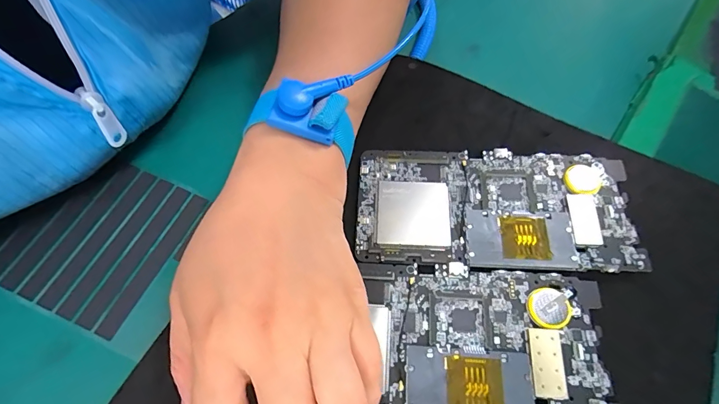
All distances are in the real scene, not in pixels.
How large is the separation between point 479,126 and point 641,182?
99 mm

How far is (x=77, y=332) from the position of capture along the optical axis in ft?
0.652

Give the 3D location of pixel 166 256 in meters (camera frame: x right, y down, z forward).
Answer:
(-0.113, 0.032, 0.221)

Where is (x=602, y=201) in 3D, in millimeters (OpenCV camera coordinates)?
(138, 0, 216)

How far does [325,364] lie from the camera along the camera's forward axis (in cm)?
14.3

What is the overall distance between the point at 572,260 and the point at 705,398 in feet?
0.267

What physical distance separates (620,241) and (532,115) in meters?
0.095

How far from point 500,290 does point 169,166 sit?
8.31 inches

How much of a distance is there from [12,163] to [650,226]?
34.1 centimetres

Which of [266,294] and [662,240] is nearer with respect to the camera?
[266,294]

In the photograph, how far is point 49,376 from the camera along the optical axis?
0.191 meters

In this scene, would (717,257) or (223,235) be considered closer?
(223,235)

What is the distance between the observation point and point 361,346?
0.513ft

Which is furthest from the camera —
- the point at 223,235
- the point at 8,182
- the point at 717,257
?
the point at 717,257

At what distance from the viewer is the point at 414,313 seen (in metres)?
0.193

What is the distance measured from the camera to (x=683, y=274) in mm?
205

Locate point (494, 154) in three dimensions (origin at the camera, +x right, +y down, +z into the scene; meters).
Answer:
(0.083, -0.029, 0.233)

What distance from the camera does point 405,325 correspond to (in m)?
0.192

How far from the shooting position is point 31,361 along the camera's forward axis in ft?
0.632

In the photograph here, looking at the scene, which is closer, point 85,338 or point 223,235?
point 223,235

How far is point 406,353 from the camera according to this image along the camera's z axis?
0.185 metres

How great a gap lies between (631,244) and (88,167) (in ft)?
0.984

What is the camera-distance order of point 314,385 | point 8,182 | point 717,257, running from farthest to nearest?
point 717,257, point 8,182, point 314,385
